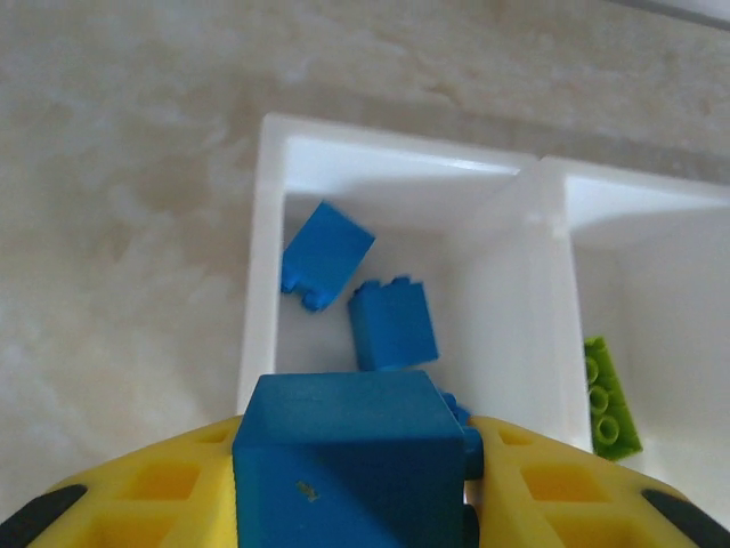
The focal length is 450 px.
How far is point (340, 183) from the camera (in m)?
0.202
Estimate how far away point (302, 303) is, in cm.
22.5
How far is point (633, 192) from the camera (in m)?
0.209
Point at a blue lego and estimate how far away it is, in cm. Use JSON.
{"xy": [323, 256], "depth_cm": 20.9}
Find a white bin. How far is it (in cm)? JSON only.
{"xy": [536, 256], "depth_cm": 18.5}
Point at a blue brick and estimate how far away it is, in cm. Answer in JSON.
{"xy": [350, 459], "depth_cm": 7.4}
